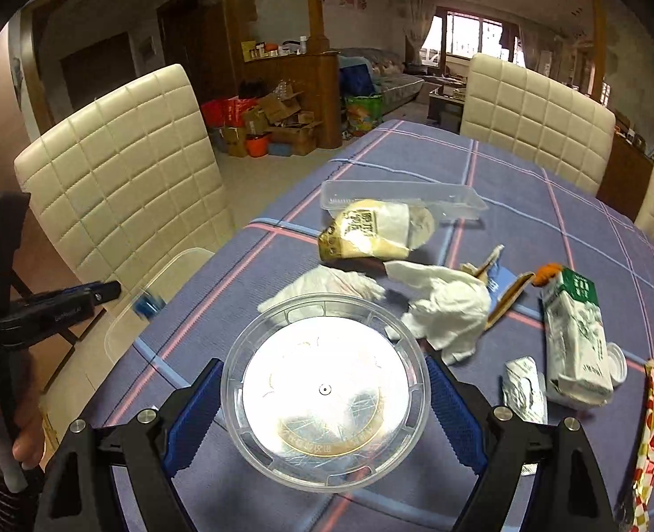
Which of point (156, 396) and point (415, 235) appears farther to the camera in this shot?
point (415, 235)

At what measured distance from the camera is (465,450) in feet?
0.212

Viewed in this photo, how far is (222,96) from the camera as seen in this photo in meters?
2.171

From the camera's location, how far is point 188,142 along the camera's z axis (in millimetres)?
470

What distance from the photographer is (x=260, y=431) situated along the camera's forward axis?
0.097m

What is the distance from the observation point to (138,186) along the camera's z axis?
418mm

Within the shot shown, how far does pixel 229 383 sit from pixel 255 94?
2.479 meters

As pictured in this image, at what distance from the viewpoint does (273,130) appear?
6.808 feet

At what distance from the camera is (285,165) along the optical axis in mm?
2052

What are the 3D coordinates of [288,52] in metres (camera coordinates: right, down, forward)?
(-0.313, -1.830, 1.792)

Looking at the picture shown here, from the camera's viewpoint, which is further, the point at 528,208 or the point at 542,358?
the point at 528,208

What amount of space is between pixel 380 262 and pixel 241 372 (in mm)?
148

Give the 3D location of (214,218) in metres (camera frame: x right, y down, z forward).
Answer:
(-0.268, -0.115, 0.611)

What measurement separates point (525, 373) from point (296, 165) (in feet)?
6.985

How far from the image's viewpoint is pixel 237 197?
177.2 cm

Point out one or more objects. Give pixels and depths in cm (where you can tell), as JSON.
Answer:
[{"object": "purple table", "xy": [525, 196], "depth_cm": 30.7}, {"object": "round clear plastic lid", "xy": [324, 392]}]

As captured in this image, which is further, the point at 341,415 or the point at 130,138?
the point at 130,138

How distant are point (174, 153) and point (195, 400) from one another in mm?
535
